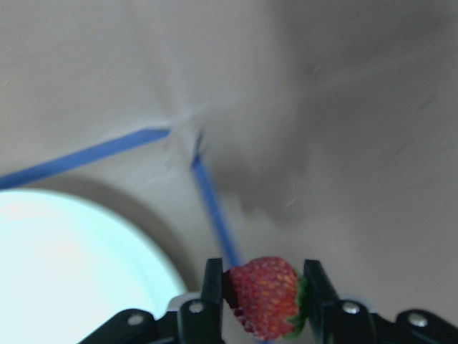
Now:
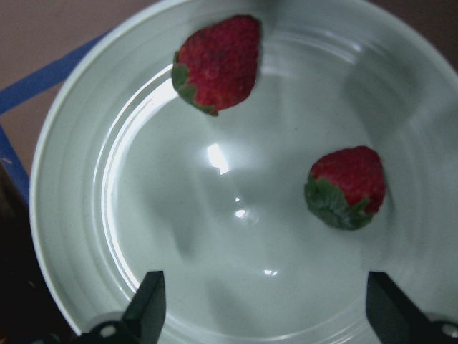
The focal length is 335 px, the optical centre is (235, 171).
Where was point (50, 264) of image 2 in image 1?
out of view
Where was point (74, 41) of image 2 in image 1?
out of view
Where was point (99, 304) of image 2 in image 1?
out of view
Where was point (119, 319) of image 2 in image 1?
on the gripper
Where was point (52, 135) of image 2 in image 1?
out of view
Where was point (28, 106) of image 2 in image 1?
out of view
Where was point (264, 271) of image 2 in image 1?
out of view
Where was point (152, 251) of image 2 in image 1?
out of view
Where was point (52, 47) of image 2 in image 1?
out of view
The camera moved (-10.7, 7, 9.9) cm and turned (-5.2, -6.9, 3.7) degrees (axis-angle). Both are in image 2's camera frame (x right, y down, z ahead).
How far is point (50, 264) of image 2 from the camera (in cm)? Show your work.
Same point in image 1: out of view, so can't triangulate
Estimated depth ≈ 16.4 cm
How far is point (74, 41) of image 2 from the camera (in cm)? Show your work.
Same point in image 1: out of view, so can't triangulate
Estimated depth ≈ 15.6 cm
